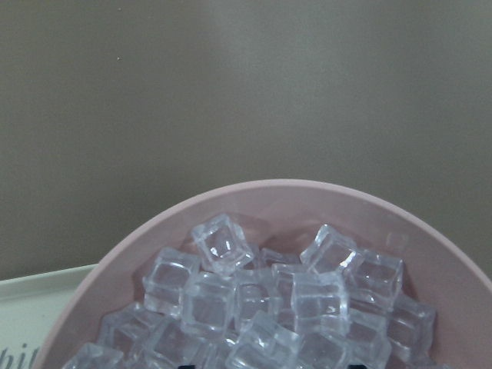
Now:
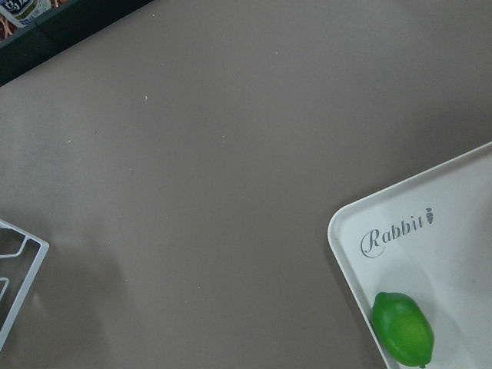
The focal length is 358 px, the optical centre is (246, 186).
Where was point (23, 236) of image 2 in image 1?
out of view
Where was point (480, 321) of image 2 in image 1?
out of view
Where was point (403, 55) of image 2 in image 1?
[134, 91]
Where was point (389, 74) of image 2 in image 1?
[104, 110]
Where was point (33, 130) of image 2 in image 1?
out of view
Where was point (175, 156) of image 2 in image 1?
out of view
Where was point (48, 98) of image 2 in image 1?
out of view
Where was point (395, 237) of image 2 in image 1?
out of view
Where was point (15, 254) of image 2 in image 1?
out of view
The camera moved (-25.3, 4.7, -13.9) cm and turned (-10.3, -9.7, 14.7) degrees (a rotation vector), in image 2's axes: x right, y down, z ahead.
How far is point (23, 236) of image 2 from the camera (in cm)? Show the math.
Same point in image 1: out of view, so can't triangulate
Depth ≈ 46.0 cm
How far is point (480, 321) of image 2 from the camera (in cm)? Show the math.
Same point in image 1: out of view, so can't triangulate
Depth ≈ 35.8 cm
